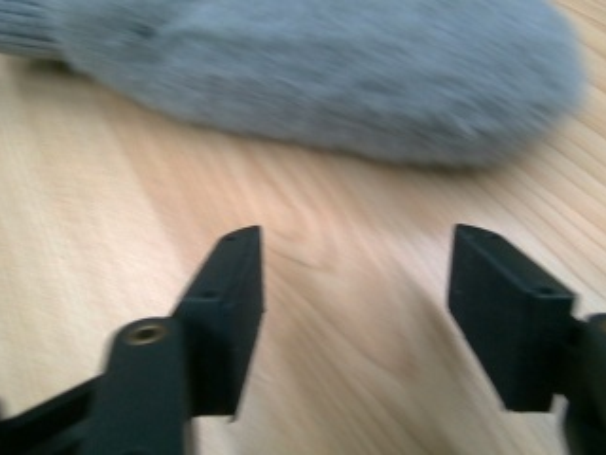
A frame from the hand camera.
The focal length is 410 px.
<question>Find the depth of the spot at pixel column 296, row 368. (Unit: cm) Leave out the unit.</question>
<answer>11.2</answer>
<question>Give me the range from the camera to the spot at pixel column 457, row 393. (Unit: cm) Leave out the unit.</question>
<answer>10.4</answer>
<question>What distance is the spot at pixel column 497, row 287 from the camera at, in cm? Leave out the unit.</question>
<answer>7.3</answer>
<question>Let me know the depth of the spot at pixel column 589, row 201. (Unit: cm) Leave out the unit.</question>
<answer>12.3</answer>
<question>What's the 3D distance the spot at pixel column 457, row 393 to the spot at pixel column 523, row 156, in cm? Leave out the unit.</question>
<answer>8.0</answer>
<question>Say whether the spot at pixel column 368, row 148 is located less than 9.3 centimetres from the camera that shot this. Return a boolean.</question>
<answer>false</answer>
